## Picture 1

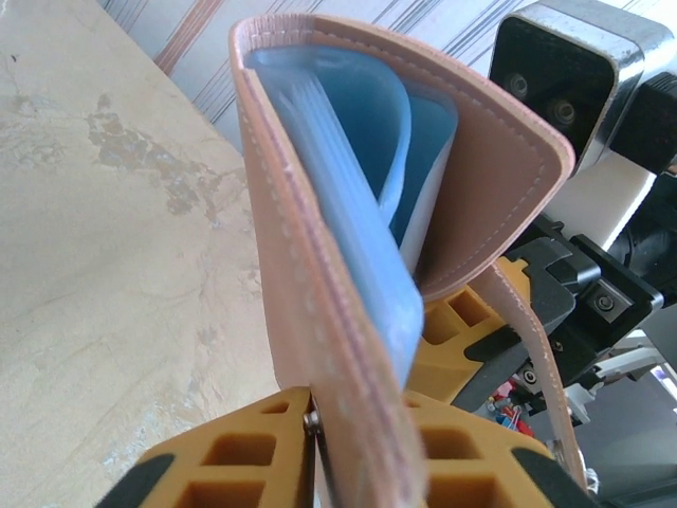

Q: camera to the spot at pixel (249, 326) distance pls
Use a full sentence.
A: In camera coordinates, the spot at pixel (249, 326) has a depth of 45.7 centimeters.
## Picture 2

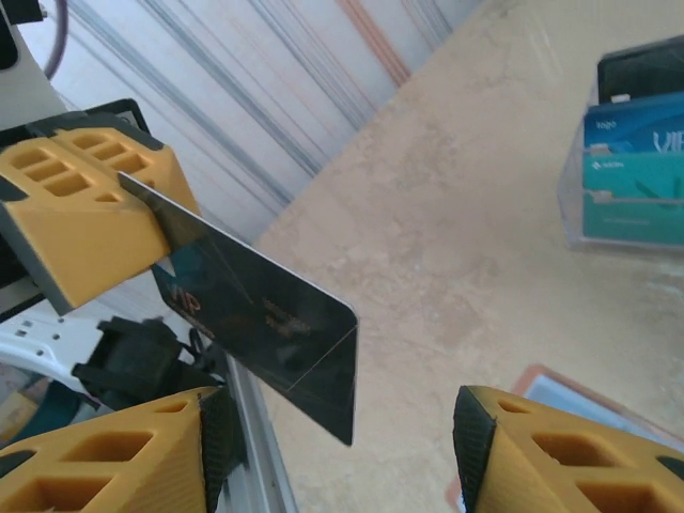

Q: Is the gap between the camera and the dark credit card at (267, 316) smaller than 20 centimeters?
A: Yes.
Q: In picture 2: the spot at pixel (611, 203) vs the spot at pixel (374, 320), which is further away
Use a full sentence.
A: Measured from the camera, the farther of the spot at pixel (611, 203) and the spot at pixel (374, 320) is the spot at pixel (374, 320).
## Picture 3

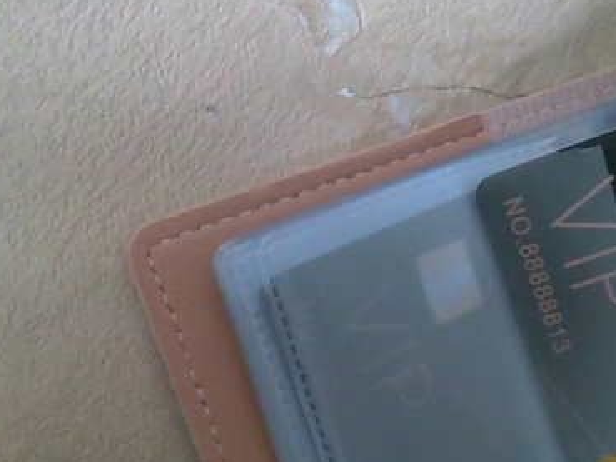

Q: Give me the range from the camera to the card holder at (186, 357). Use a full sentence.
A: Measured from the camera, the card holder at (186, 357) is 9.6 centimeters away.
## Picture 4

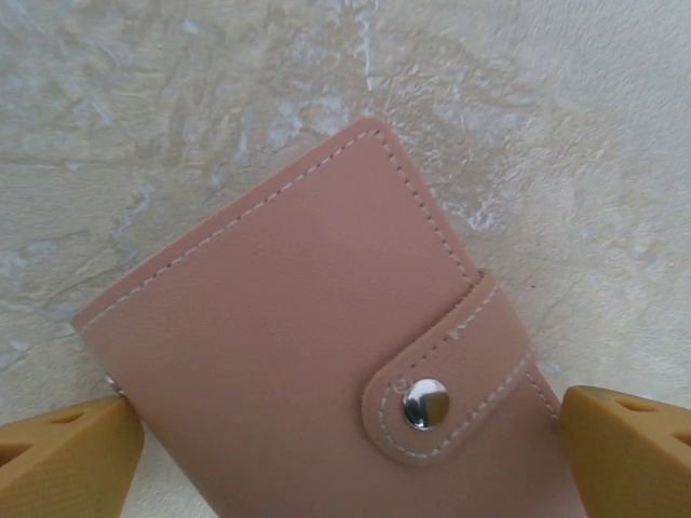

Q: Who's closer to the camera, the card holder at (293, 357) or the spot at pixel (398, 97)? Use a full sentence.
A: Between the card holder at (293, 357) and the spot at pixel (398, 97), the one more in the foreground is the card holder at (293, 357).
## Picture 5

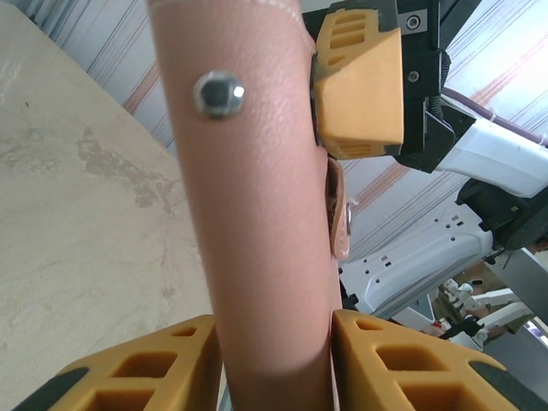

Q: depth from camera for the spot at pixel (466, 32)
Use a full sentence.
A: Looking through the camera, the spot at pixel (466, 32) is about 63.5 centimeters away.
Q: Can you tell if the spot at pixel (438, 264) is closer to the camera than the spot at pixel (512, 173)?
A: No.
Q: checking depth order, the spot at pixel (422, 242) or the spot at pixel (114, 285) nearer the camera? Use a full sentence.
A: Between the spot at pixel (422, 242) and the spot at pixel (114, 285), the one more in the foreground is the spot at pixel (114, 285).
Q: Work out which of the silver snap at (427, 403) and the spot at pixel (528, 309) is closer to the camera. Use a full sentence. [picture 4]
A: Looking at the silver snap at (427, 403) and the spot at pixel (528, 309), the camera sits closer to the silver snap at (427, 403).
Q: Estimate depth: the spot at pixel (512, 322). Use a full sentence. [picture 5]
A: Measured from the camera, the spot at pixel (512, 322) is 139.3 centimeters away.
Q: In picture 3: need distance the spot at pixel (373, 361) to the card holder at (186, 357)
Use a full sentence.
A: Going straight from the spot at pixel (373, 361) to the card holder at (186, 357) covers 2.8 centimeters.
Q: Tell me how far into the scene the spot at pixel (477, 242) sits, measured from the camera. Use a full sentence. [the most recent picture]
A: The estimated depth of the spot at pixel (477, 242) from the camera is 41.5 centimeters.
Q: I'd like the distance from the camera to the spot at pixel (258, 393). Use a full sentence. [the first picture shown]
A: The range from the camera to the spot at pixel (258, 393) is 41.4 centimeters.
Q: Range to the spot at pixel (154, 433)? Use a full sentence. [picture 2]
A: The camera sees the spot at pixel (154, 433) at a depth of 7.1 centimeters.
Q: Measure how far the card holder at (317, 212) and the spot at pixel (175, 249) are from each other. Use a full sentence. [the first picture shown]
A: The distance of the card holder at (317, 212) from the spot at pixel (175, 249) is about 40.5 centimeters.
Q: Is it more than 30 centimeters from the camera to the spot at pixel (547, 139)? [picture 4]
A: No.
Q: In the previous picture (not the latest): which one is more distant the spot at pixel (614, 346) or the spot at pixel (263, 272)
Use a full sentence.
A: Of the spot at pixel (614, 346) and the spot at pixel (263, 272), the one sitting further away is the spot at pixel (614, 346).
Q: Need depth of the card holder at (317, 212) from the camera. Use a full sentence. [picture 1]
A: The card holder at (317, 212) has a depth from the camera of 6.9 centimeters.
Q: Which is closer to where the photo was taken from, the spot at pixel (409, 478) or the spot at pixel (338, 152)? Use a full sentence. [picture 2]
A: Between the spot at pixel (338, 152) and the spot at pixel (409, 478), the nearer to the camera turns out to be the spot at pixel (409, 478).
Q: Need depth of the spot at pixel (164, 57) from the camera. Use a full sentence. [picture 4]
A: The spot at pixel (164, 57) is at a depth of 9.8 centimeters.
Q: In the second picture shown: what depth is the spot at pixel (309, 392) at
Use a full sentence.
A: The camera sees the spot at pixel (309, 392) at a depth of 11.1 centimeters.
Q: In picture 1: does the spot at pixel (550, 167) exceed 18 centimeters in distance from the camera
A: No.
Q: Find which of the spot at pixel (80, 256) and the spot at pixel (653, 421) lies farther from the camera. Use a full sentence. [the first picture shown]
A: As for the spot at pixel (80, 256) and the spot at pixel (653, 421), the farther away is the spot at pixel (653, 421).
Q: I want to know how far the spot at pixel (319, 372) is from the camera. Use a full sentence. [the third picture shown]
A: From where the picture was taken, the spot at pixel (319, 372) is about 9.4 centimeters away.
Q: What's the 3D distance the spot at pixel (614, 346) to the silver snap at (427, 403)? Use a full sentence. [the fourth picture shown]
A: The real-world distance between the spot at pixel (614, 346) and the silver snap at (427, 403) is approximately 6.8 centimeters.
